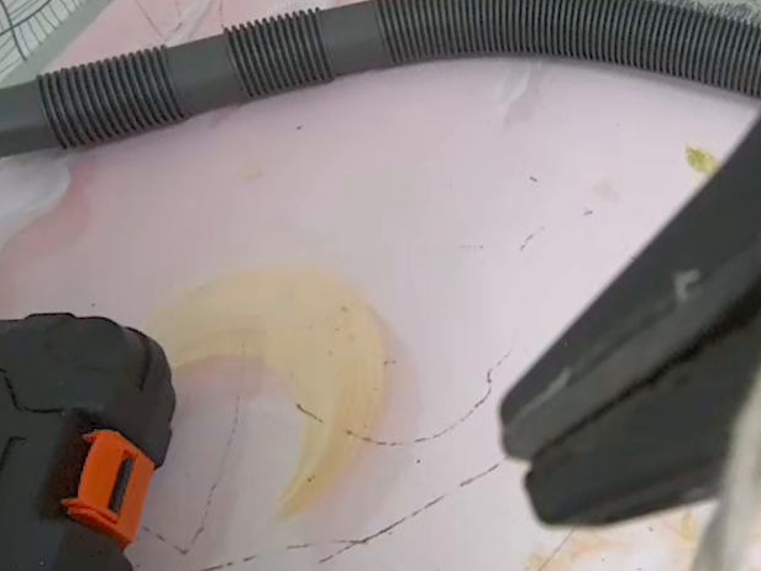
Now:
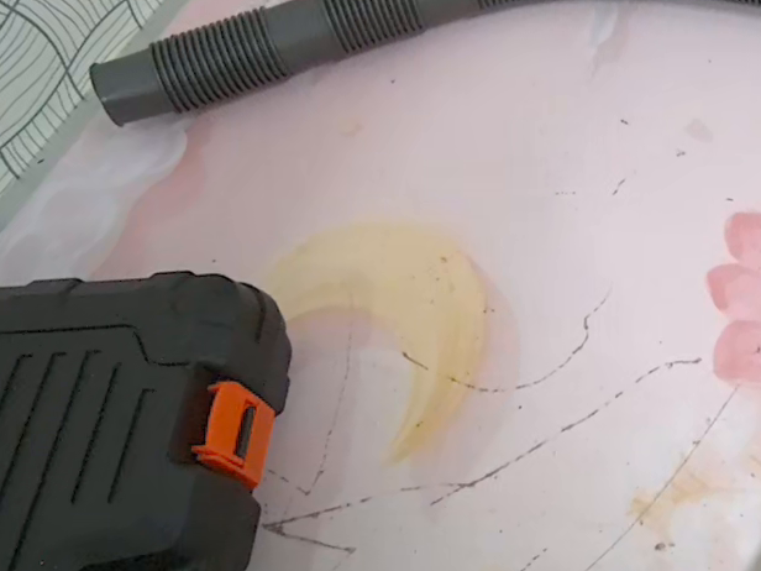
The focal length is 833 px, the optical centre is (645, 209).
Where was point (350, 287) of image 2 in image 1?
[242, 335]
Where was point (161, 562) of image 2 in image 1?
out of view
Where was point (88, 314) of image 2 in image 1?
out of view
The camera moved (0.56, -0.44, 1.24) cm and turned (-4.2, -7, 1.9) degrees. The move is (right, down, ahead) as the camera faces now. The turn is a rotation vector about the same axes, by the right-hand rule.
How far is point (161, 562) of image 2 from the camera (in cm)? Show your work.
In image 1: out of view, so can't triangulate
Depth ~ 35.7 cm
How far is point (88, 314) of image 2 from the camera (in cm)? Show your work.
In image 1: out of view, so can't triangulate
Depth ~ 40.3 cm
